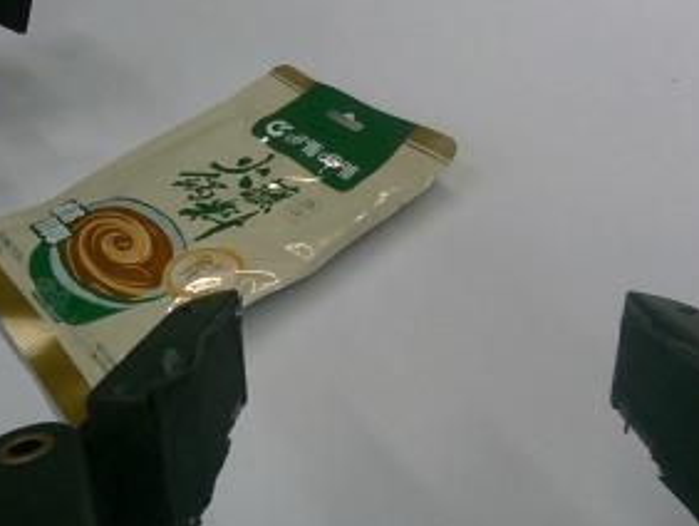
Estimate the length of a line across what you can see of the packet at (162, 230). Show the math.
Real span ≈ 18.0 cm
Edge pixels: (9, 331), (359, 102)
Apparent span = √((359 - 9)² + (331 - 102)²) = 418 px
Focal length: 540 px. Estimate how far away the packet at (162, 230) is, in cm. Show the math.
Depth = focal length · real span / apparent span = 540 · 18.0 / 418 = 23.3 cm
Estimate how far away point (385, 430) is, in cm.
18.0
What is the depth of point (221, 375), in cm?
8.6
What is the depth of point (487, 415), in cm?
18.2
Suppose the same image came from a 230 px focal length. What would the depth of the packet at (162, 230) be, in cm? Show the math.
Depth = focal length · real span / apparent span = 230 · 18.0 / 418 = 9.9 cm
